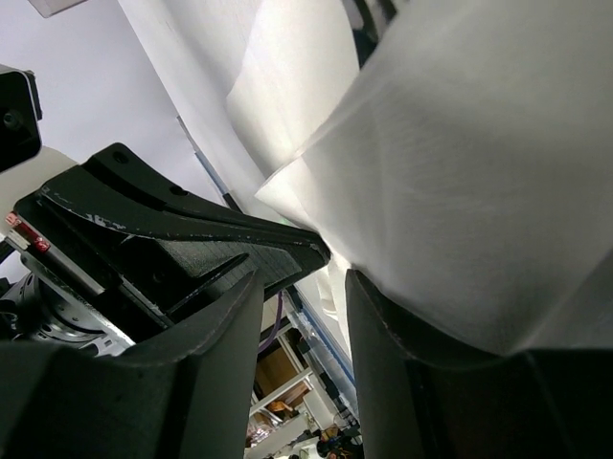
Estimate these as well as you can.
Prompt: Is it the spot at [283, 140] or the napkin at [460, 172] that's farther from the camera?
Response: spot at [283, 140]

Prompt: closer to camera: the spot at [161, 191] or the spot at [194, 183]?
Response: spot at [161, 191]

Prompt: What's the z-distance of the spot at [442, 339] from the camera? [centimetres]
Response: 8

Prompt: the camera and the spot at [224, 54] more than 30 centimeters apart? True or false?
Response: false

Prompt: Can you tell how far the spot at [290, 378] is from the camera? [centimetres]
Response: 305

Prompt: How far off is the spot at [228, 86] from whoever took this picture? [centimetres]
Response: 18

